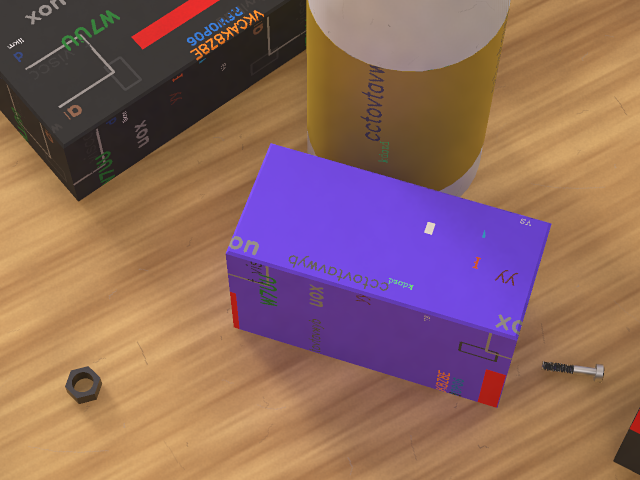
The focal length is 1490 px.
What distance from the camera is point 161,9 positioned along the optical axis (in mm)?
490

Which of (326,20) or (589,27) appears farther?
(589,27)

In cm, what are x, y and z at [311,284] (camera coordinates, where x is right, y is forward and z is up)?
(-0.2, 42.9, -1.3)

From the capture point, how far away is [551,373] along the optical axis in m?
0.468

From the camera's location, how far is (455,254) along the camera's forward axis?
0.429 meters

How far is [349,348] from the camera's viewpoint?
1.505 feet

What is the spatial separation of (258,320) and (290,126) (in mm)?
80

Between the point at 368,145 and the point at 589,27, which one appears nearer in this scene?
the point at 368,145

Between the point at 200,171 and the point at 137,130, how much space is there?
2.7 centimetres

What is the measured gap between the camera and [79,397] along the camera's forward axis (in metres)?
0.458

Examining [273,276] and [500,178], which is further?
[500,178]

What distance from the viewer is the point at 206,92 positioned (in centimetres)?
50.0

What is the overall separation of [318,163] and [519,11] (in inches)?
5.12

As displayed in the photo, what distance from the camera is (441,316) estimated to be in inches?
16.54

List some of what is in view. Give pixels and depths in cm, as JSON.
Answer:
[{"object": "box", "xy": [383, 273], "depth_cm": 42.6}]

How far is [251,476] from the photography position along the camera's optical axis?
0.452 m

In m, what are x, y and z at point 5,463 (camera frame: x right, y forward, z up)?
(-0.095, 0.453, -0.068)

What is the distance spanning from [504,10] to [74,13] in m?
0.150
